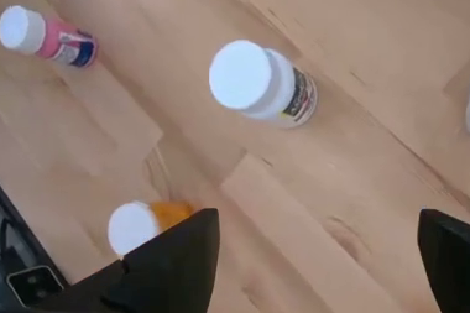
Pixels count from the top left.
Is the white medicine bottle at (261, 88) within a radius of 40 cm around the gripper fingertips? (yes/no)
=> yes
